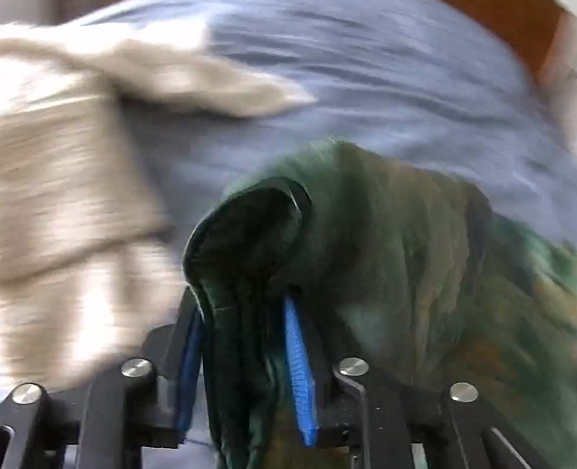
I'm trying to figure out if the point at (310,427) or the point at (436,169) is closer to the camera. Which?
the point at (310,427)

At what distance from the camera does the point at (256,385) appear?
roughly 10.8 cm

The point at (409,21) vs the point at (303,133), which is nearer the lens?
the point at (303,133)

